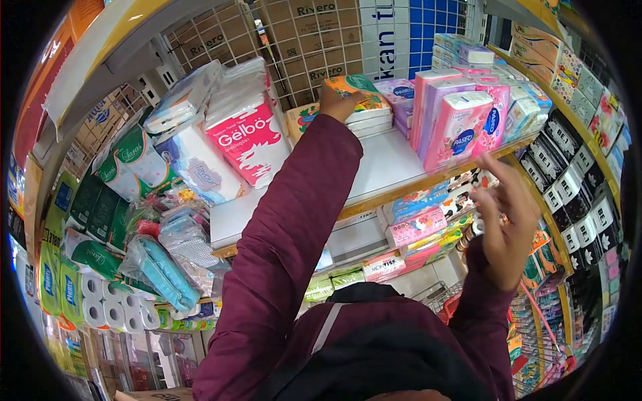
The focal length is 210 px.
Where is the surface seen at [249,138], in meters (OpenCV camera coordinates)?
(-0.107, -0.084, 0.276)

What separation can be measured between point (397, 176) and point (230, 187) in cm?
30.1

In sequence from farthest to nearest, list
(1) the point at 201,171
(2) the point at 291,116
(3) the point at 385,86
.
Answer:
(2) the point at 291,116, (3) the point at 385,86, (1) the point at 201,171

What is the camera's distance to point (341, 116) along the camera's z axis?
0.30m

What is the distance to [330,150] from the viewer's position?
290 millimetres

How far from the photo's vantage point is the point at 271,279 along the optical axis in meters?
0.22

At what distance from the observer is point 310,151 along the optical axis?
283mm

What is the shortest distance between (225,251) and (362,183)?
276mm

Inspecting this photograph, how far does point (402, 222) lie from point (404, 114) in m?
0.39

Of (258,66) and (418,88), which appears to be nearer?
(418,88)

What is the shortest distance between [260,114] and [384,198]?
0.24 meters

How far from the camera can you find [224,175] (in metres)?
0.32

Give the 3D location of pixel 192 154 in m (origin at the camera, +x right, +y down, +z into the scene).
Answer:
(-0.201, -0.065, 0.263)

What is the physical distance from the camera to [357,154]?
31.7cm

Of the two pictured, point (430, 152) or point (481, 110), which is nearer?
point (481, 110)

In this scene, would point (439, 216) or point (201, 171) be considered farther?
point (439, 216)

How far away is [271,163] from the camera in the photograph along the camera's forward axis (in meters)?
0.34

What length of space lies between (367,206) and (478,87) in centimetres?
29.5

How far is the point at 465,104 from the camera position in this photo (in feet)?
0.67

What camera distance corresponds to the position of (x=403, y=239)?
2.022ft

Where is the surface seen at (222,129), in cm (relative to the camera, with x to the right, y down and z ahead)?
(-13.8, -9.1, 24.4)

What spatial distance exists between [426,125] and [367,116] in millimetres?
118

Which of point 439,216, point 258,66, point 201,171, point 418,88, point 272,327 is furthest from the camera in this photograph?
point 439,216
